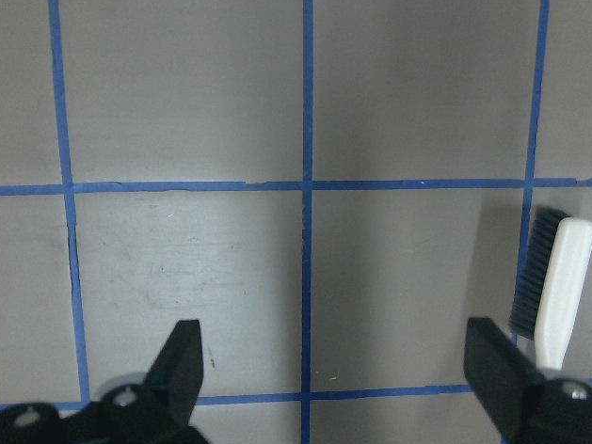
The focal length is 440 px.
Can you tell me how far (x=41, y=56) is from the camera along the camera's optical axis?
0.419 m

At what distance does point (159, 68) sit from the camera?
1.404 feet

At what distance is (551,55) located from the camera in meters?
0.449

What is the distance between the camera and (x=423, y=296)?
486 millimetres

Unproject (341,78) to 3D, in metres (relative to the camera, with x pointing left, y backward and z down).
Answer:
(-0.045, -0.441, -0.144)

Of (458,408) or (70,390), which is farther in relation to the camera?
(458,408)

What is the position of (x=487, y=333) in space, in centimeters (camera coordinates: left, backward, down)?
(-5.7, -13.0, 3.3)

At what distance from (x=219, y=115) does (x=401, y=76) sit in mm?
187

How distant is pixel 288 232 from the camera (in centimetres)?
46.4

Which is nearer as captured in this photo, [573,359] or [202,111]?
[202,111]

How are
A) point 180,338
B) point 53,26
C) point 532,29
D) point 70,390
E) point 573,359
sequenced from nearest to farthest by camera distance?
point 180,338
point 53,26
point 532,29
point 70,390
point 573,359

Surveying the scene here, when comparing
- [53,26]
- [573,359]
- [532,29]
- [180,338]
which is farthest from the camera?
[573,359]

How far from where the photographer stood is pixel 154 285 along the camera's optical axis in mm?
463

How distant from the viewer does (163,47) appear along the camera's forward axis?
16.74 inches

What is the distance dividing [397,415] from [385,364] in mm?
66

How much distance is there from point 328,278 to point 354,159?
130 millimetres

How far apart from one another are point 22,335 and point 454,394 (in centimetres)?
47.8

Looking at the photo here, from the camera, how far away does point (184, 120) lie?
0.438 metres

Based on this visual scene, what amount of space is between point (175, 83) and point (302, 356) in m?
0.316

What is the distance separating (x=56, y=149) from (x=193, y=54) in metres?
0.163

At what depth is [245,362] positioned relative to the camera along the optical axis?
1.589ft

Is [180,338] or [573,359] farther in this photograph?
[573,359]

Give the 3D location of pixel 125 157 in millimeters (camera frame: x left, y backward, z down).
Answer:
(169, -440, -64)
